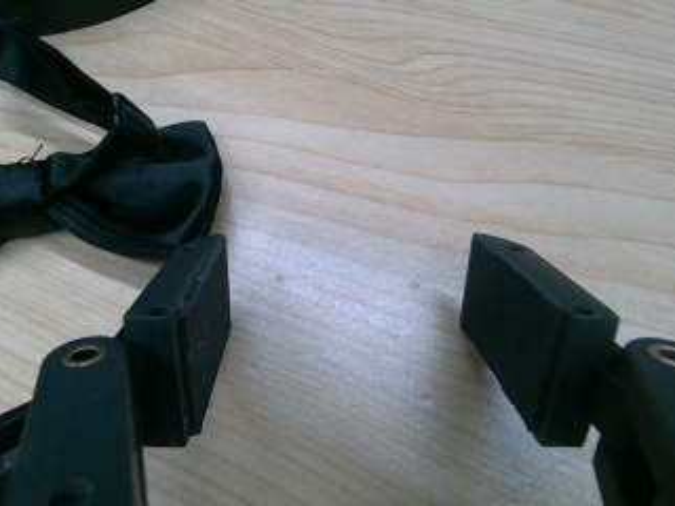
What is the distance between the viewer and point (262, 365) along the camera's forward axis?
0.103 metres

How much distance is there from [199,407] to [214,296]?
0.76 inches

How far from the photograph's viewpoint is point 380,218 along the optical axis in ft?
0.406

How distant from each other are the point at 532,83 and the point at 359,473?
130 millimetres

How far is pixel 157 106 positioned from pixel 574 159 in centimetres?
12.7

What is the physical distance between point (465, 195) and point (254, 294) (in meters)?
0.064

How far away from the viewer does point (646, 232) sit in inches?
4.96

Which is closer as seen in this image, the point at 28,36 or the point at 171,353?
the point at 171,353

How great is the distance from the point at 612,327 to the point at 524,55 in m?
0.123

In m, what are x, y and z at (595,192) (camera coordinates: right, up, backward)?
(0.072, 0.017, -0.132)

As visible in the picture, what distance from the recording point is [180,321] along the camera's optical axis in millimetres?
65

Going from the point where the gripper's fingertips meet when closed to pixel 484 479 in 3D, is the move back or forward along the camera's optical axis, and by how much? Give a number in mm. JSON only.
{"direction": "back", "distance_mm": 18}

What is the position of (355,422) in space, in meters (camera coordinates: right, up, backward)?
(0.004, -0.036, -0.098)

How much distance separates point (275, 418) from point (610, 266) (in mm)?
92

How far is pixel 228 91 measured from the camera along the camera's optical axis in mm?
145

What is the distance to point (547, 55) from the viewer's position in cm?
16.0

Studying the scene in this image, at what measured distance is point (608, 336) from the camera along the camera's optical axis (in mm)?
67

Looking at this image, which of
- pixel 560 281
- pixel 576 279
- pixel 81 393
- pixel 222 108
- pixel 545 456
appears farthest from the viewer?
pixel 222 108

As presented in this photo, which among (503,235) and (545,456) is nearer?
(545,456)

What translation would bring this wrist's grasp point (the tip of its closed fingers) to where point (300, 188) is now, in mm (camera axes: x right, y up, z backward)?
(-12, 24, -15)

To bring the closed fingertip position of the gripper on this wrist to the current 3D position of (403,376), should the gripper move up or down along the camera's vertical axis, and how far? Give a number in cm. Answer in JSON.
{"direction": "down", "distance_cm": 2.1}

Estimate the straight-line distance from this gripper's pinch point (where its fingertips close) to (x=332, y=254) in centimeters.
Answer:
0.9

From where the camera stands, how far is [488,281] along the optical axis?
0.287 ft

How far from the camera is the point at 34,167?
0.354 ft

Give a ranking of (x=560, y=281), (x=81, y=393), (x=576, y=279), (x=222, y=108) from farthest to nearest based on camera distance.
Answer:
(x=222, y=108), (x=576, y=279), (x=560, y=281), (x=81, y=393)

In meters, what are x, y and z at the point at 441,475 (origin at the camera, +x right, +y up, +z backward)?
(0.021, -0.045, -0.094)
